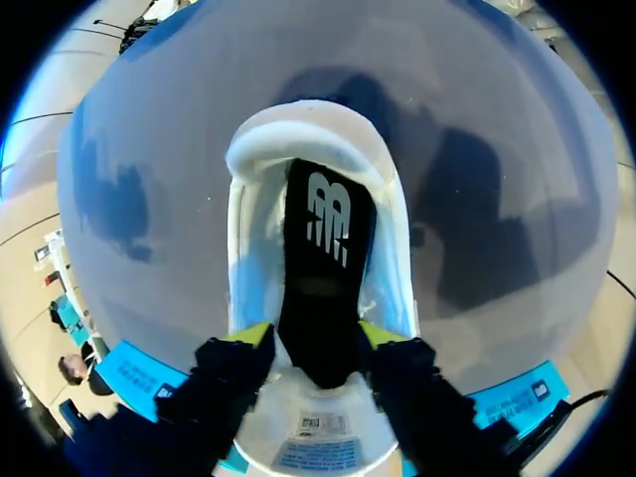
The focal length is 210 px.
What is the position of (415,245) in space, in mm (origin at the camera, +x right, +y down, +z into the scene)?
(87, 2, 169)

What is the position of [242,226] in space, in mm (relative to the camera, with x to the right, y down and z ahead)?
(-35, -8, 96)

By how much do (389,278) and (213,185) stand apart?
171 mm

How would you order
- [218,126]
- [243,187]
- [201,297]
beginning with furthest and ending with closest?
1. [201,297]
2. [218,126]
3. [243,187]

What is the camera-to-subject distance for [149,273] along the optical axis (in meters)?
0.229

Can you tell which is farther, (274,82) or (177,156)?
(177,156)

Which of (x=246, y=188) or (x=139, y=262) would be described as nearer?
(x=246, y=188)

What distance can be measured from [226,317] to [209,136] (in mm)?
201

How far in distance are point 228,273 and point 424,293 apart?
200 millimetres

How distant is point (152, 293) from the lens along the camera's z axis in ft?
0.792

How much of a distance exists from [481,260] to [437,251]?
2.25 inches

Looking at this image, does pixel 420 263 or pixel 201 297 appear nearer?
pixel 420 263

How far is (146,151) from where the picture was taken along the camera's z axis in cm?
17.2

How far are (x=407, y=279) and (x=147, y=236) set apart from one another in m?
0.288

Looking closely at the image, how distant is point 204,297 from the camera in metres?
0.222

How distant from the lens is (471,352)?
201mm

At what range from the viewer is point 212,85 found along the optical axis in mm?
143

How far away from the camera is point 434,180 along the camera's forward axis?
0.149 metres

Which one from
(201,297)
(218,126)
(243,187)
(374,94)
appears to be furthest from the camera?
(201,297)

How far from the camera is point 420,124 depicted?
13.6 cm

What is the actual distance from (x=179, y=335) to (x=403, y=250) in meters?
0.343

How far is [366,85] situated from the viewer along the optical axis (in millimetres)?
132

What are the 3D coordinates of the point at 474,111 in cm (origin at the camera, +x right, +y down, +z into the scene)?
(14.3, -11.9, 12.0)
